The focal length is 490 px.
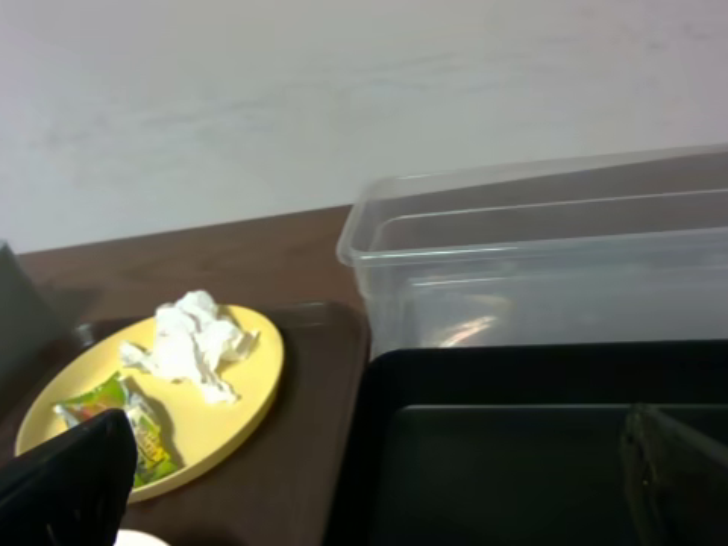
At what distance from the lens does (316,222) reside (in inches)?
23.55

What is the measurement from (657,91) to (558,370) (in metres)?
0.426

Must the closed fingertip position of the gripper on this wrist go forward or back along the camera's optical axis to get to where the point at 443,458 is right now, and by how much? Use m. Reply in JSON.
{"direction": "forward", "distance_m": 0.187}

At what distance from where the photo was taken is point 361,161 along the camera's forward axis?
596 millimetres

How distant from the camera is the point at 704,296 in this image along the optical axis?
27.4cm

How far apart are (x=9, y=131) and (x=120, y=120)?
13.9cm

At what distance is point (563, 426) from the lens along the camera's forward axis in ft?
0.939

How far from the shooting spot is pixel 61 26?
1.745 feet

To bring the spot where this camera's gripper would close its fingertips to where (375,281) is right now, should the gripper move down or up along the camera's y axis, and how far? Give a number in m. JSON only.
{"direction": "up", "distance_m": 0.029}

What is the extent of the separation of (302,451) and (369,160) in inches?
15.16

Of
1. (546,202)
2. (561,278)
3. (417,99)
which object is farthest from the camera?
(417,99)

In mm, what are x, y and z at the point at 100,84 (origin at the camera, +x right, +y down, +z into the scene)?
(-301, -216, 560)

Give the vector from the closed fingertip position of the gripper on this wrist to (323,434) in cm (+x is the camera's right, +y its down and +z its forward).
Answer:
(-2.6, 6.8, 21.8)

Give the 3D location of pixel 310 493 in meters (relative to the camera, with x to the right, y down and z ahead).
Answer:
(-0.030, 0.125, 0.278)

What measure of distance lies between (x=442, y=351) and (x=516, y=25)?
0.395 m

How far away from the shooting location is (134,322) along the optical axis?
0.452m

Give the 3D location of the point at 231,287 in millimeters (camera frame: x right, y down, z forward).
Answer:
(-134, 15, 500)

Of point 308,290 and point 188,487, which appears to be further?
point 308,290

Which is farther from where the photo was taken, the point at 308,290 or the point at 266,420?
the point at 308,290

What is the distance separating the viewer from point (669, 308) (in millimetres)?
281

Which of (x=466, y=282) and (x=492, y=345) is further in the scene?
(x=492, y=345)

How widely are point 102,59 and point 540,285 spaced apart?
0.535 m

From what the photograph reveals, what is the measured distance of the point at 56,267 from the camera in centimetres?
61.7

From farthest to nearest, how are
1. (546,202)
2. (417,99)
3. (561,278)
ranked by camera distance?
(417,99) > (546,202) > (561,278)

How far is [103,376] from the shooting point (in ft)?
1.282

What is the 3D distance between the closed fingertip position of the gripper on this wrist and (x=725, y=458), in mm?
58

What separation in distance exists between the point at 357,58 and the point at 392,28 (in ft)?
0.158
